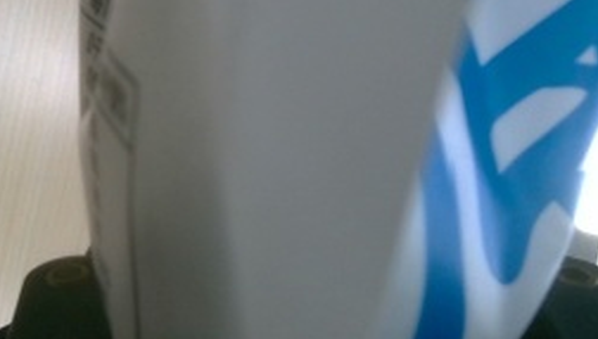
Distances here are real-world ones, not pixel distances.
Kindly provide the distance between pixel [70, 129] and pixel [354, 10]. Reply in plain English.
The distance of pixel [70, 129] from pixel [354, 10] is about 322 millimetres.
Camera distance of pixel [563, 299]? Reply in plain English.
The camera's distance to pixel [563, 299] comes out to 76 millimetres.
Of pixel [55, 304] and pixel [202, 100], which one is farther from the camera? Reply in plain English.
Between pixel [202, 100] and pixel [55, 304], the more distant from the lens is pixel [55, 304].
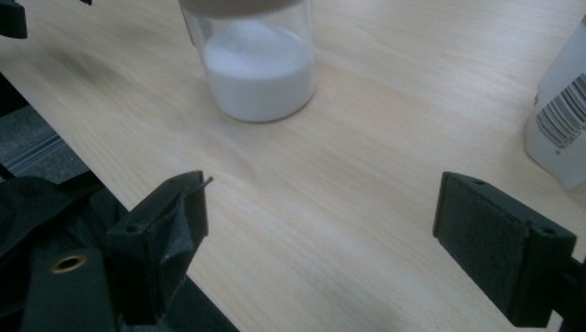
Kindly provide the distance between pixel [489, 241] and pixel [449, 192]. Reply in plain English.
The distance of pixel [489, 241] from pixel [449, 192] is about 18 millimetres.
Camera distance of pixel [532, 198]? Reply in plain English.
The camera's distance to pixel [532, 198] comes out to 161 millimetres.
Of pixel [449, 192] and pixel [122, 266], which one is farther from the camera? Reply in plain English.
Between pixel [122, 266] and pixel [449, 192], the more distant from the lens is pixel [449, 192].
